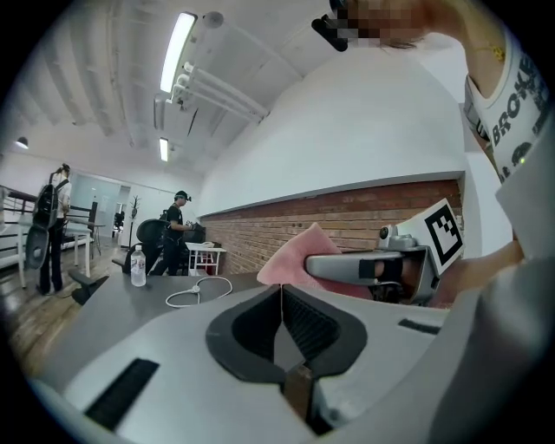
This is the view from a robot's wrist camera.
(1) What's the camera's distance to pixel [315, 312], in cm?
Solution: 6.6
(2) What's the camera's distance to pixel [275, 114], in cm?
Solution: 149.5
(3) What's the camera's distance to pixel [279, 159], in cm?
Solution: 123.9
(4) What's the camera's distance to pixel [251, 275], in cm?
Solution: 101.6
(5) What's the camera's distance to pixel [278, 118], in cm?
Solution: 141.2
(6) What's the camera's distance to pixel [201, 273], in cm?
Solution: 212.9
